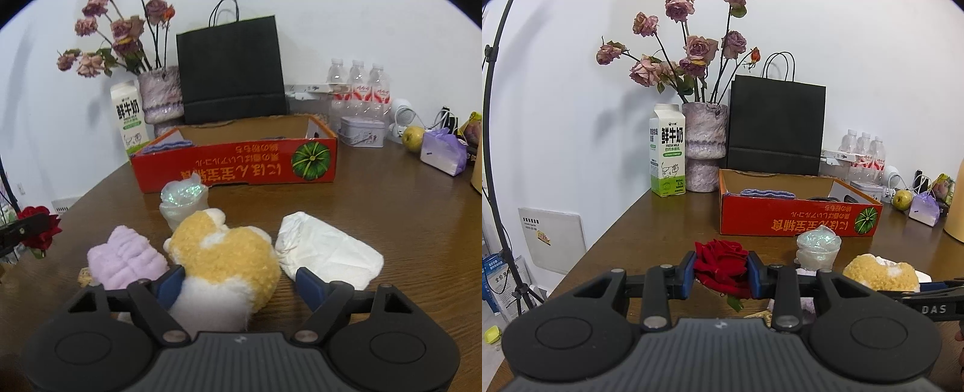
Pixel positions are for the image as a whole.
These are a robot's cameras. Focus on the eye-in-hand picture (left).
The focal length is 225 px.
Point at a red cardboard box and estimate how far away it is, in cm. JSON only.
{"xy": [235, 169], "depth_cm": 32.8}
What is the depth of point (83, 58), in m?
0.333
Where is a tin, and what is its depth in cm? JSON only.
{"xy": [363, 131], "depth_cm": 44.6}
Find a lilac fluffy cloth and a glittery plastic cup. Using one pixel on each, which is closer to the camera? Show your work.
Lilac fluffy cloth: at (123, 262), depth: about 15.2 cm
Glittery plastic cup: at (182, 202), depth: about 23.0 cm
Compare the depths: 15.2 < 23.0
Closer to the camera: lilac fluffy cloth
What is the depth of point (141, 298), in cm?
7.5
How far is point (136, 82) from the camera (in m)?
0.518
